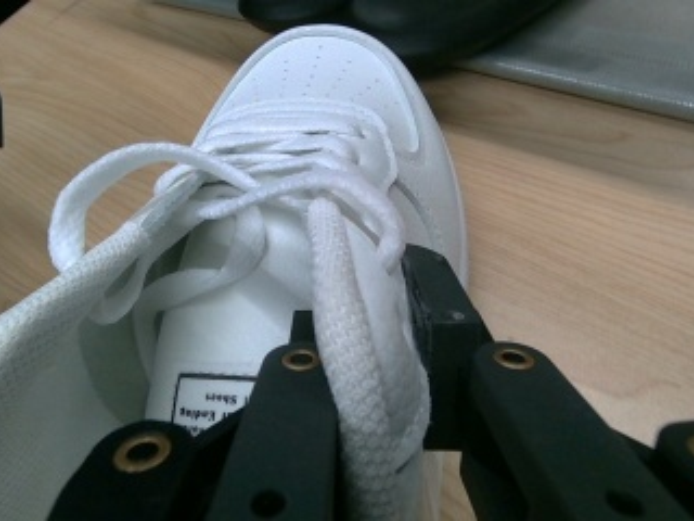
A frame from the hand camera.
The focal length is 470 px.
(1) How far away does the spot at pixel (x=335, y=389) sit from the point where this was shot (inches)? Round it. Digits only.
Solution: 3
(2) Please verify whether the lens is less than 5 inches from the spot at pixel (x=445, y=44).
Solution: no
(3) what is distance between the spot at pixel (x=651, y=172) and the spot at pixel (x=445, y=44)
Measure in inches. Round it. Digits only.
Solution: 4
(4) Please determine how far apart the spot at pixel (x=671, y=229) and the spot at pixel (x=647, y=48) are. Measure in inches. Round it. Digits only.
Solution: 4
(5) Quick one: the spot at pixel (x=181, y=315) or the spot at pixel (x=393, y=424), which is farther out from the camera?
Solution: spot at pixel (x=181, y=315)
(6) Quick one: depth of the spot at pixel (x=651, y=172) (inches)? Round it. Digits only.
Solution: 8
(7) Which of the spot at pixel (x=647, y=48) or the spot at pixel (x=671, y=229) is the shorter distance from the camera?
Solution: spot at pixel (x=671, y=229)
